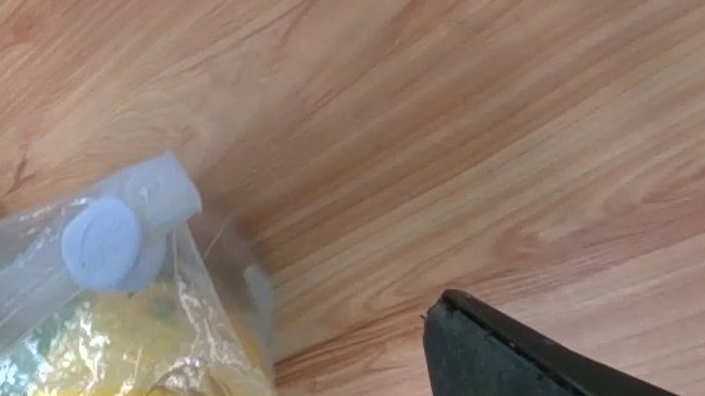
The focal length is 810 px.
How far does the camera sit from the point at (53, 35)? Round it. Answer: 14 inches
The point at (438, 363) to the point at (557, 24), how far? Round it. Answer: 6 inches
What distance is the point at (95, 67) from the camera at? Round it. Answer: 14 inches
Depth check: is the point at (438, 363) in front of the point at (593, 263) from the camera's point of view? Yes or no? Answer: Yes
